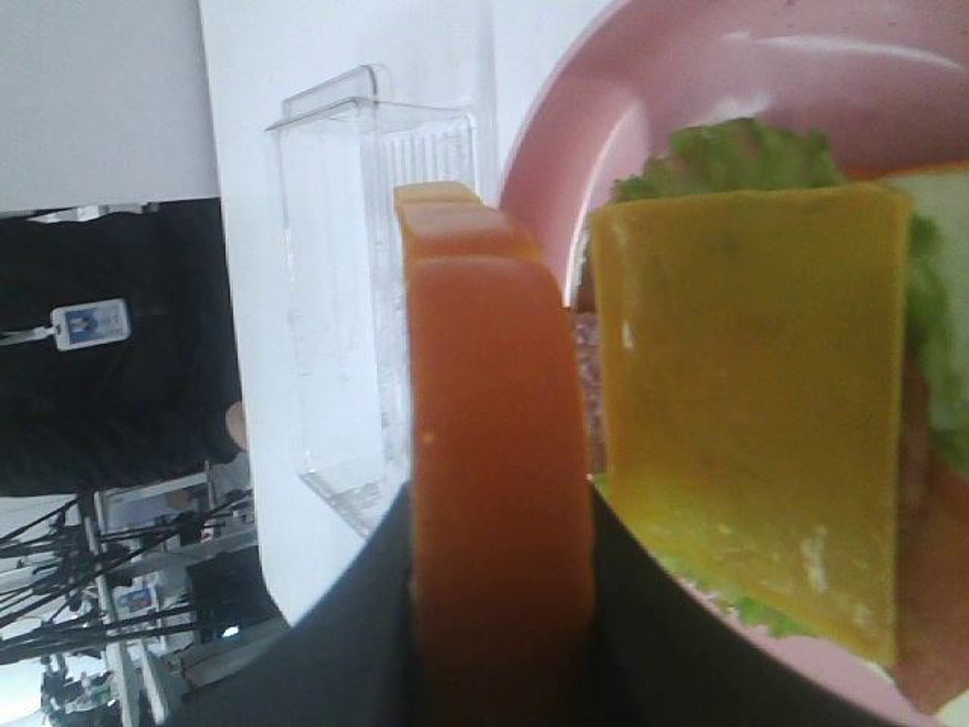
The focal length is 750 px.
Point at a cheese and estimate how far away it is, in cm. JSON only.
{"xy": [751, 303], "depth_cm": 15.9}
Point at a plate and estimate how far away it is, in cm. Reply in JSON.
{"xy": [866, 71], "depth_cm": 15.7}
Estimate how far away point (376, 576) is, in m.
0.088
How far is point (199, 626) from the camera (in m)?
3.228
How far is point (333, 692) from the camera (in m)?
0.066
